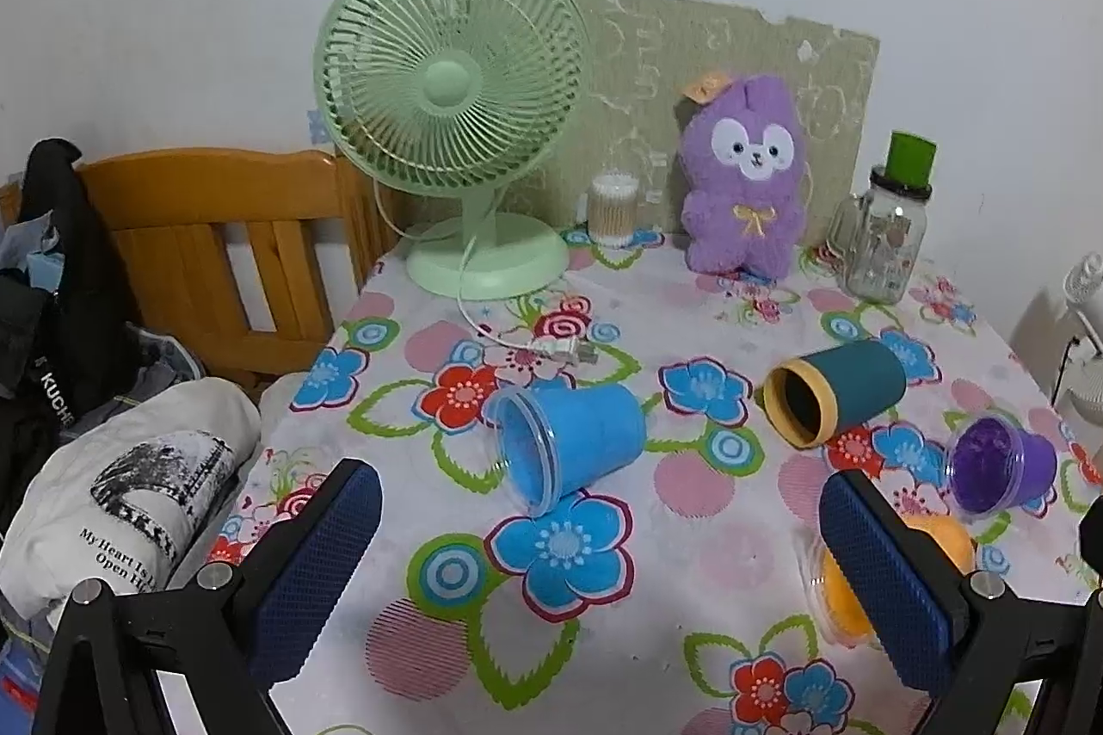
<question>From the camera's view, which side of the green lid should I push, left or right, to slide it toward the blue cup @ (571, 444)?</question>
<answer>Right</answer>
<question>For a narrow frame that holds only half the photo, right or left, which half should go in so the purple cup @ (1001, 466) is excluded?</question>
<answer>Left</answer>
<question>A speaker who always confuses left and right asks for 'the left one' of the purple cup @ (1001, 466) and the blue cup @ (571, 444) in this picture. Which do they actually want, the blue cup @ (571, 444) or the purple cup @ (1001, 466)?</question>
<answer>The purple cup</answer>
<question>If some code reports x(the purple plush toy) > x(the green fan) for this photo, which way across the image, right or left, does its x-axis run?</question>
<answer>Right</answer>
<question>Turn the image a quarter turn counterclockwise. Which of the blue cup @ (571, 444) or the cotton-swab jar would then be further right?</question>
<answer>The blue cup</answer>
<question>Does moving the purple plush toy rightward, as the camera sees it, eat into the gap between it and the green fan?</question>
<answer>No</answer>
